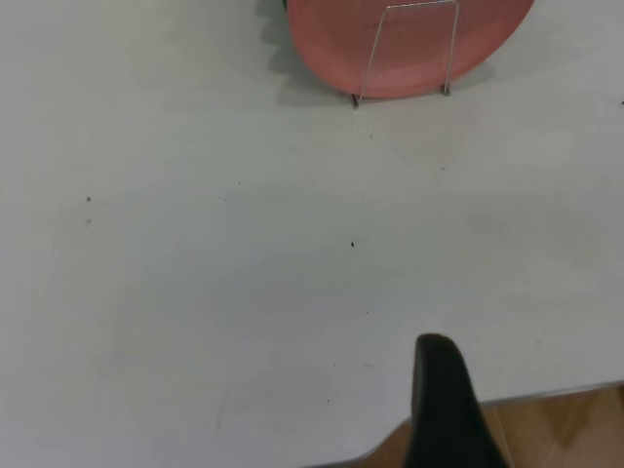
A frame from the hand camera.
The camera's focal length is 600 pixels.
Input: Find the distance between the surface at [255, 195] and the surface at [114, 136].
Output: 13.9 centimeters
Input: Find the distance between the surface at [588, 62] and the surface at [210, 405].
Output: 48.0 centimeters
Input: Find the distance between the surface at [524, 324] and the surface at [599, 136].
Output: 20.7 centimeters
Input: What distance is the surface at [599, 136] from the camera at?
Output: 54.6 centimeters
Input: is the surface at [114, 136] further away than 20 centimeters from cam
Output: yes
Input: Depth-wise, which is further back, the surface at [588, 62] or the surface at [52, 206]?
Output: the surface at [588, 62]
